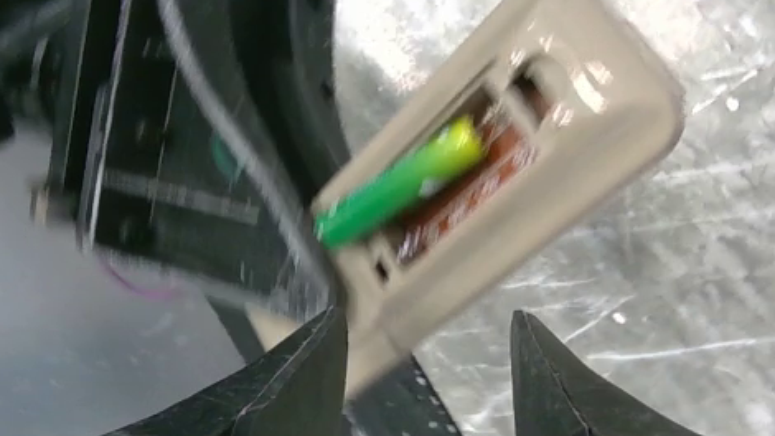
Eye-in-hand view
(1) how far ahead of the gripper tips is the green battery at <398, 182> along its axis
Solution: about 2.6 centimetres
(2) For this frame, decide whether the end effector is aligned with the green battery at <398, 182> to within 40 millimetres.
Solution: yes
